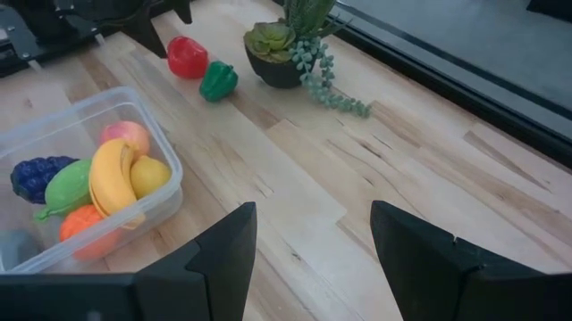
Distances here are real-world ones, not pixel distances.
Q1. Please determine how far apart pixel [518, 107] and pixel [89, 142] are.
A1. About 1924 mm

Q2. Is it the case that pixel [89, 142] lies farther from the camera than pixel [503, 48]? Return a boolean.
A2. False

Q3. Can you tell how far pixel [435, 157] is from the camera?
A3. About 344 mm

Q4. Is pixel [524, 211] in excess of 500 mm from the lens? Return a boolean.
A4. False

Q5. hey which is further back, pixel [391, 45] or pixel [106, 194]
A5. Pixel [391, 45]

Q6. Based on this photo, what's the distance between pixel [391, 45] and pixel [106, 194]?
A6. About 429 mm

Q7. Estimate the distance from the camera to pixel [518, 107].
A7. About 1542 mm

